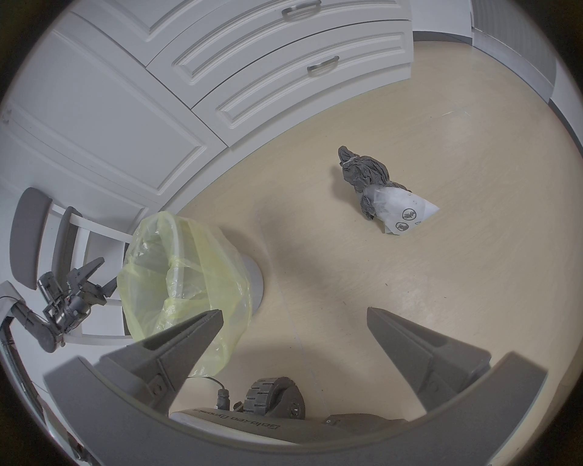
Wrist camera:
[request] Find the depth of the spot at (281, 133). (in mm) Just the number.
[reply] 518
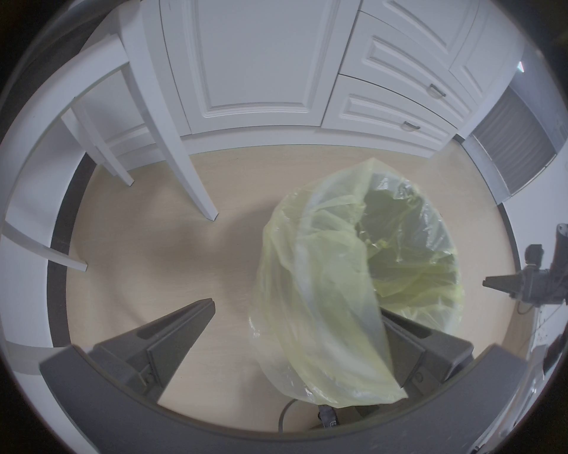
[request] Find the depth of the spot at (232, 162). (in mm) Just the number.
[reply] 450
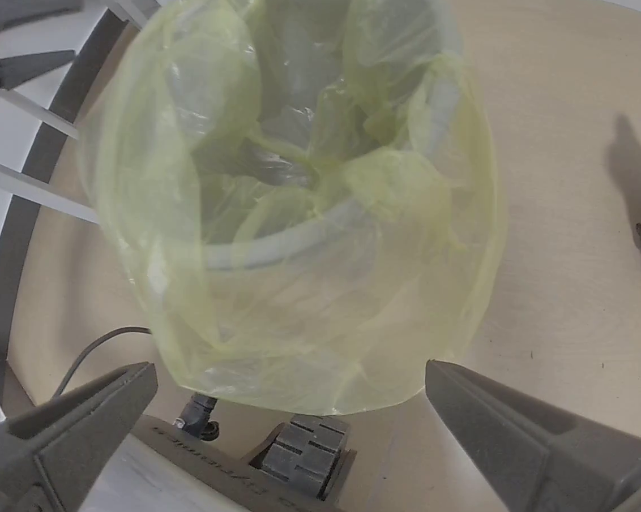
[request] Find the depth of the spot at (526, 126). (in mm) Just the number.
[reply] 310
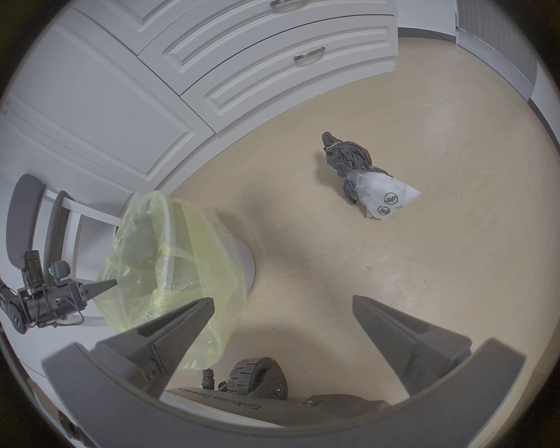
[request] Find the depth of the spot at (344, 184). (in mm) Just the number.
[reply] 286
